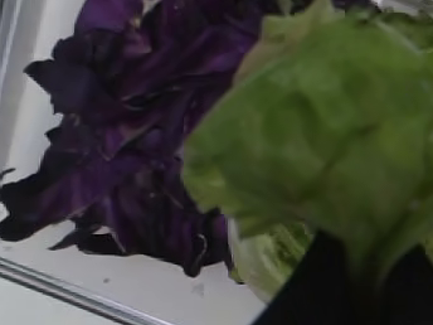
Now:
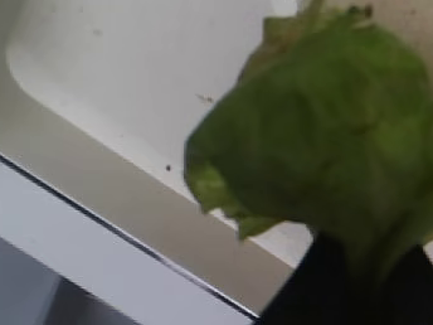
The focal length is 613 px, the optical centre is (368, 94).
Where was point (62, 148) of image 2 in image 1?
out of view
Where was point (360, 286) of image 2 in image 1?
on the gripper
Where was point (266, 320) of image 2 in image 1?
on the gripper
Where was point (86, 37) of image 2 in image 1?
out of view
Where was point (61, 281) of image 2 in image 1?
out of view
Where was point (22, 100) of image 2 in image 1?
out of view
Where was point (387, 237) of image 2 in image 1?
on the gripper
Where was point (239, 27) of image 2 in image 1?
out of view
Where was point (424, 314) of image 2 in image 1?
on the gripper
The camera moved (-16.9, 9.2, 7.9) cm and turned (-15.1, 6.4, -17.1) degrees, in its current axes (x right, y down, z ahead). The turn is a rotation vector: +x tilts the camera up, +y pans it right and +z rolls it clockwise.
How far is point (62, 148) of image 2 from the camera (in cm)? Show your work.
Same point in image 1: out of view, so can't triangulate
Depth by eye ~ 22.6 cm
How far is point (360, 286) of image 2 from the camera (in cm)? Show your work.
Same point in image 1: it moves with the camera, so can't triangulate
Depth by eye ~ 10.0 cm
